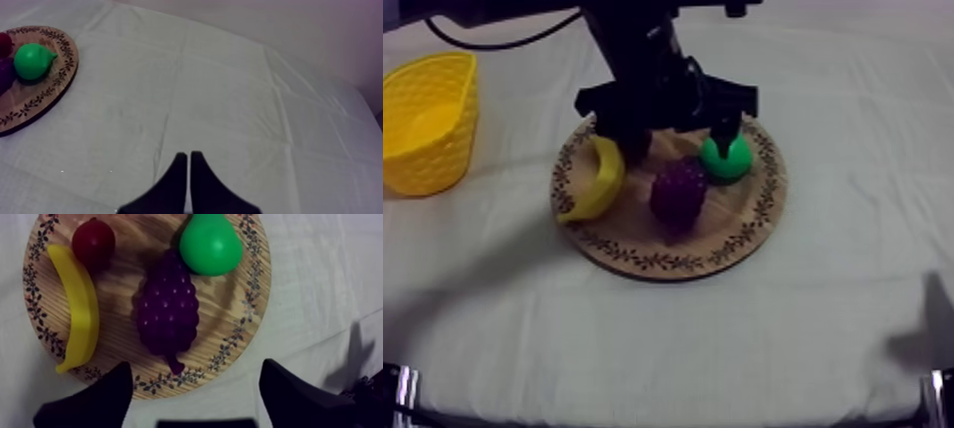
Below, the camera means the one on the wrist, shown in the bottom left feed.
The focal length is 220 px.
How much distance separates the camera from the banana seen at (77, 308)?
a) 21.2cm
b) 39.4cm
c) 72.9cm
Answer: a
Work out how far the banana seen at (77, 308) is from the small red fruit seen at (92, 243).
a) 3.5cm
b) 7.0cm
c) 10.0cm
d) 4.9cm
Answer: b
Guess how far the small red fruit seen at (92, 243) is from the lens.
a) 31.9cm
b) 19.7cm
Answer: b
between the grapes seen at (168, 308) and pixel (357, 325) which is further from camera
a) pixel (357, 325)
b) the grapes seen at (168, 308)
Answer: a
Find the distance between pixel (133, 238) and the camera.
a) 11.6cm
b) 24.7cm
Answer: b
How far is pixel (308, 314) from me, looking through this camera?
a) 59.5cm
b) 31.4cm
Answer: b
